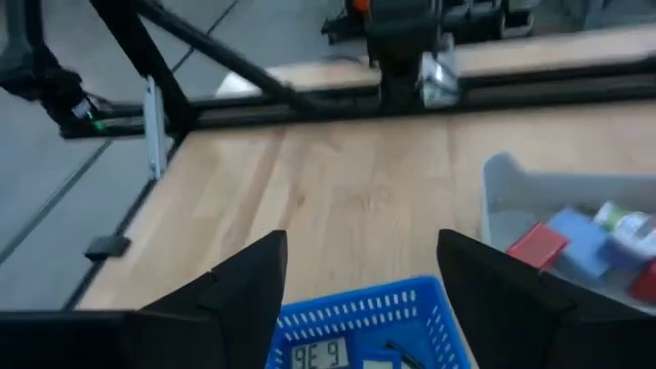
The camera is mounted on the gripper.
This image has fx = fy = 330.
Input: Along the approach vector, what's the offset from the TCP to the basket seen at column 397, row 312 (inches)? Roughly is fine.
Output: Around 5 inches.
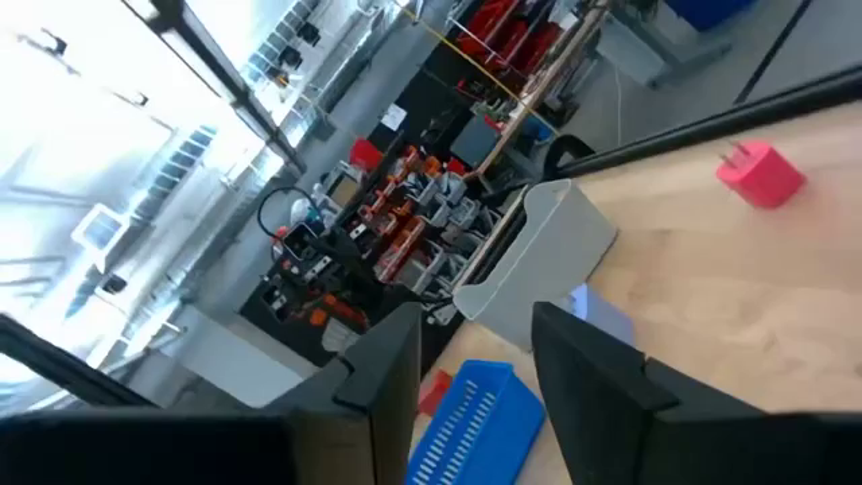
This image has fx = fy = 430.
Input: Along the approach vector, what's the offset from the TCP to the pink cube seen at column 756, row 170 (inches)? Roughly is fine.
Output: Around 8 inches.
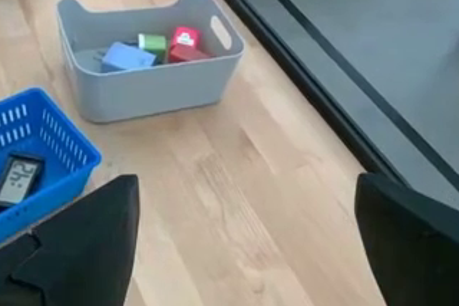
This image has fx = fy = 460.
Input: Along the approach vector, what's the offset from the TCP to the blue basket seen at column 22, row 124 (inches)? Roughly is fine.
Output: Around 13 inches.
